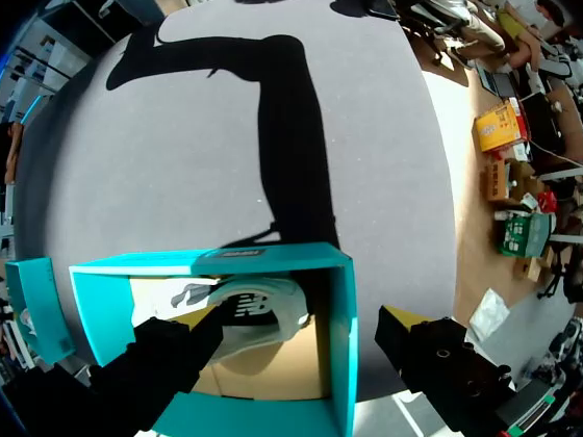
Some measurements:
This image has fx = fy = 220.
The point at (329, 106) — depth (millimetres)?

It's roughly 317 millimetres from the lens.

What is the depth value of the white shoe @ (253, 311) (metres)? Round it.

The white shoe @ (253, 311) sits about 0.27 metres away.

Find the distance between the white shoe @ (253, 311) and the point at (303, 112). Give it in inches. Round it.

That's roughly 12 inches.

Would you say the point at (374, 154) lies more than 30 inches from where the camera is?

nope

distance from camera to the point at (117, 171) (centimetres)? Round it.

Its depth is about 33 centimetres.

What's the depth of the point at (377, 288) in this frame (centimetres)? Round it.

It's 31 centimetres away.

